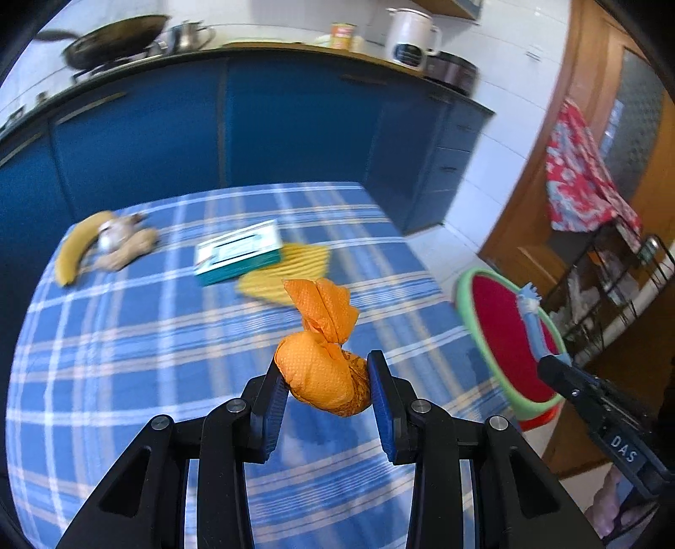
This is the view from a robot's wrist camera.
need distance the surface at [541, 395] to the surface at [354, 244]
(in cm) Number only.

35.4

need distance the surface at [219, 436] to the surface at [218, 155]
(in cm) Number only.

59.6

need distance the surface at [311, 381] to the surface at [203, 263]
(in cm) Number only.

19.8

From where this photo was taken, how far away is the surface at [311, 381], in cm? Number only.

9.5

From where this photo was taken, how far away is the surface at [219, 436], in cm? Number only.

6.2

